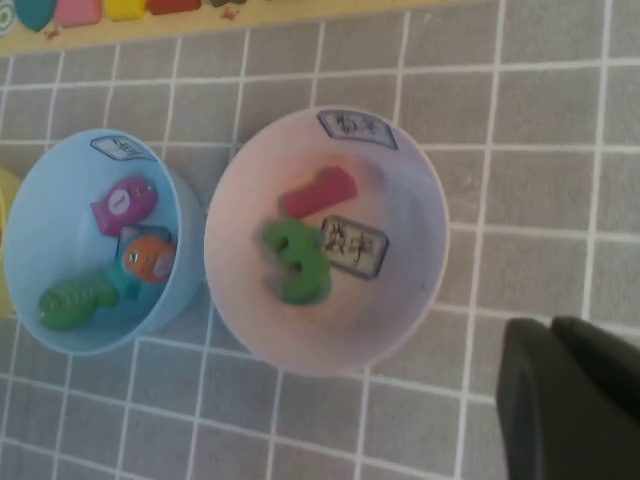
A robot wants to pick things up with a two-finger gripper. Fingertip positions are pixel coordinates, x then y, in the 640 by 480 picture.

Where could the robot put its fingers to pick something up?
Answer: [[347, 223], [388, 108]]

